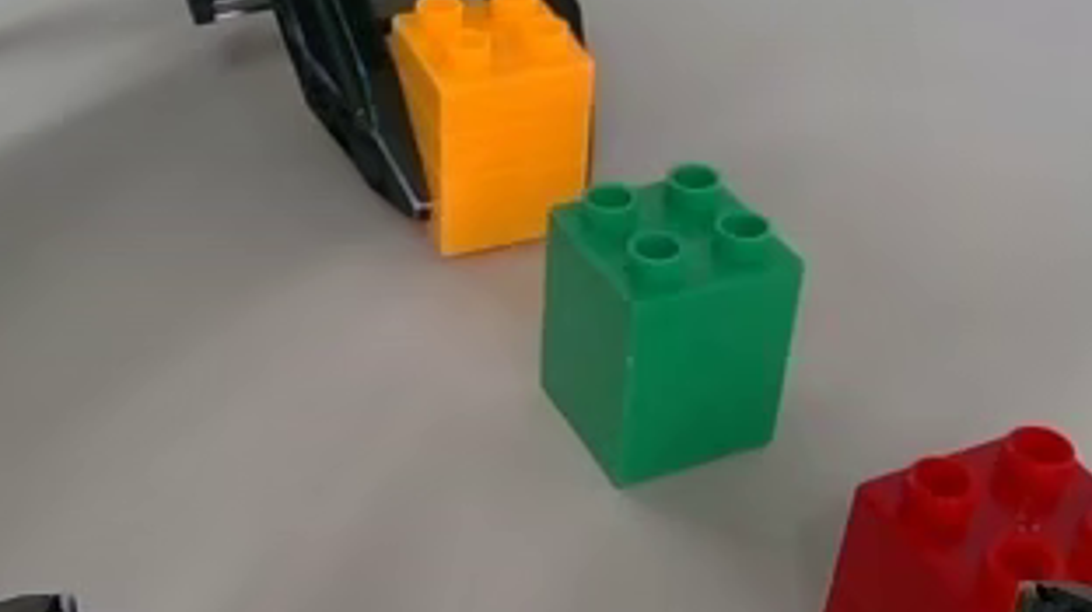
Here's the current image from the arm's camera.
the orange-yellow cube located at (498,78) width (real) - 1.4 in
the green cube located at (670,306) width (real) - 1.7 in
